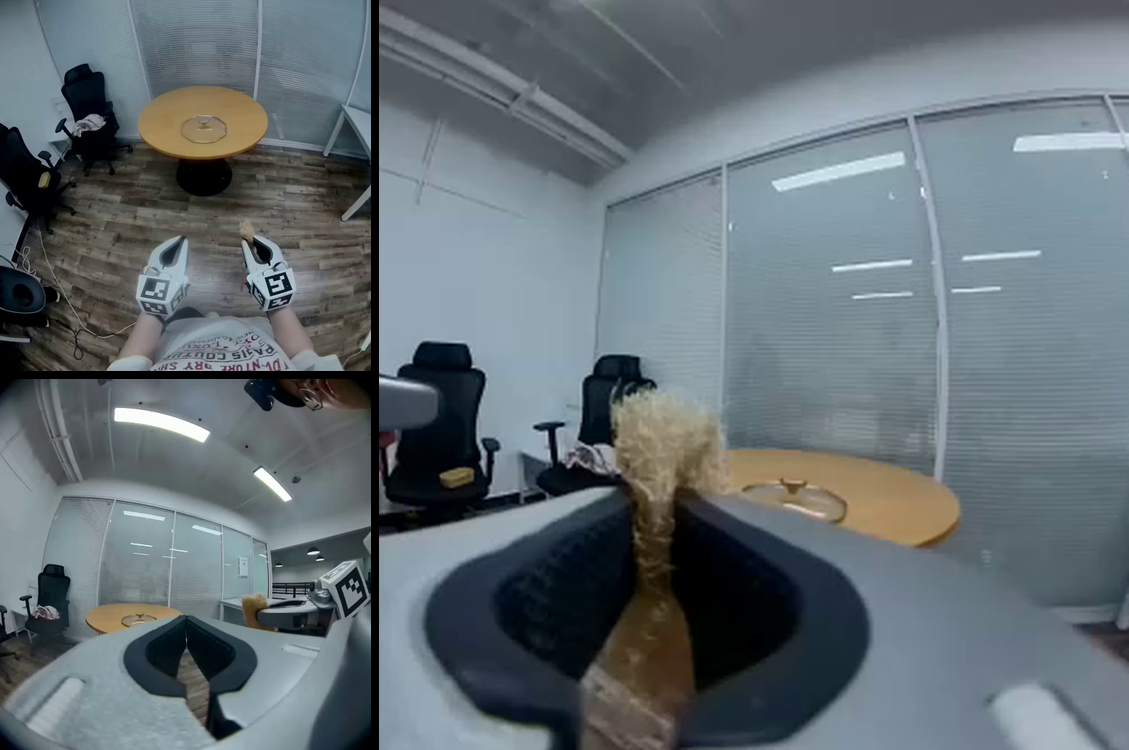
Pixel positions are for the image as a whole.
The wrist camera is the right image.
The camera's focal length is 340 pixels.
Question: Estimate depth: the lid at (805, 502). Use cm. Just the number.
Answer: 100.3

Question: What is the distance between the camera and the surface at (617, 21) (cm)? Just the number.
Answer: 155.7

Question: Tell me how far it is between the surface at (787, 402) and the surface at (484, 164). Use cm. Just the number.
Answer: 260.0

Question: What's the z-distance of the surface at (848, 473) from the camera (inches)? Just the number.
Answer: 53.6

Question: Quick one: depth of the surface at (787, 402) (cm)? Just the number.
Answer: 185.1

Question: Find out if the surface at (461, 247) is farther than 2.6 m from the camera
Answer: no

